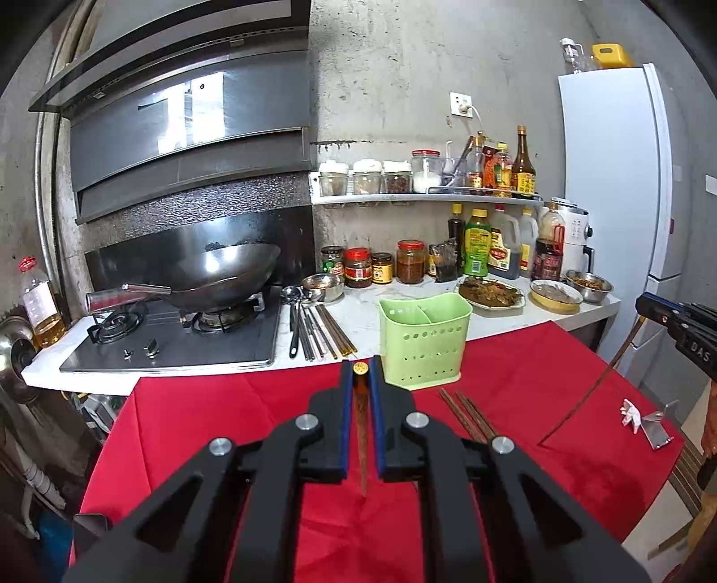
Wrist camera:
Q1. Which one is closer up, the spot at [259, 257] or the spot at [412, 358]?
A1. The spot at [412, 358]

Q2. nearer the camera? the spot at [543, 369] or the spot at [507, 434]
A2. The spot at [507, 434]

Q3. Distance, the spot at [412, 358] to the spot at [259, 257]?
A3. 53.9 centimeters

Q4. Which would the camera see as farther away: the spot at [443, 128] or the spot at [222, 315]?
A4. The spot at [443, 128]

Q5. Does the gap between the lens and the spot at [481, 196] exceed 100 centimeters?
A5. No

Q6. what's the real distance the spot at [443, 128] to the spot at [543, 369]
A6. 79.4 centimeters

